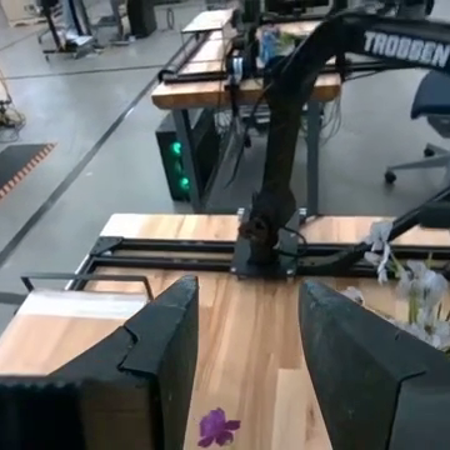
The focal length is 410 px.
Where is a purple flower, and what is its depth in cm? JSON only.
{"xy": [219, 429], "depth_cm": 32.5}
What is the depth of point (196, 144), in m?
2.042
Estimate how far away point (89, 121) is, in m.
3.718
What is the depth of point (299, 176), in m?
2.450
